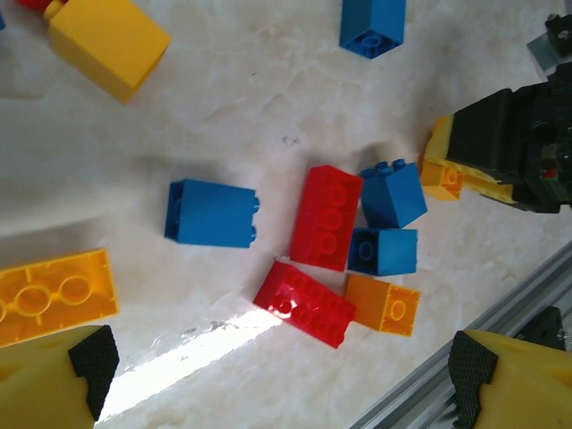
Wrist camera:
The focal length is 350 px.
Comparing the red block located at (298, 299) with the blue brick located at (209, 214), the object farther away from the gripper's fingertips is the red block.
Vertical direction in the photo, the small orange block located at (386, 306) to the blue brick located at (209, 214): up.
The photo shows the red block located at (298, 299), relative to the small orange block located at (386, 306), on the left.
